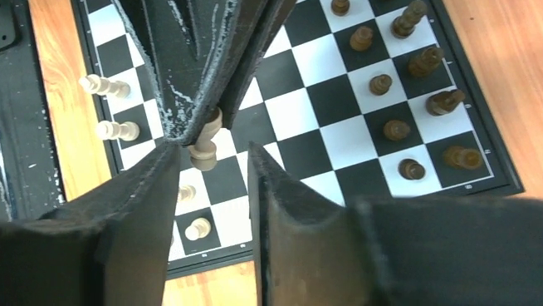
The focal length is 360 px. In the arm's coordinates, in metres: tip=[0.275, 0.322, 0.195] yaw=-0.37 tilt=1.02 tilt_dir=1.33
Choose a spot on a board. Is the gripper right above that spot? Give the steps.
Board: pixel (311, 114)
Spot straight below the gripper: (212, 147)
Error right in the image ≈ 0.042 m
Error up in the image ≈ 0.028 m
Image right, in the arm's axes = (cos(yaw), sin(yaw)) = (cos(-0.37), sin(-0.37)) = (0.932, -0.362)
Image up, in the arm's axes = (-sin(yaw), cos(yaw)) = (0.362, 0.932)
Move = error right · image right + error up · image up = 0.042 · (0.932, -0.362) + 0.028 · (0.362, 0.932) = (0.049, 0.011) m
Goal = tip + move = (0.275, 0.322) + (0.049, 0.011) = (0.324, 0.333) m
Distance to move = √(0.049² + 0.011²) = 0.050 m
Lined up (within 0.02 m)? 0.050 ≥ 0.02, so no
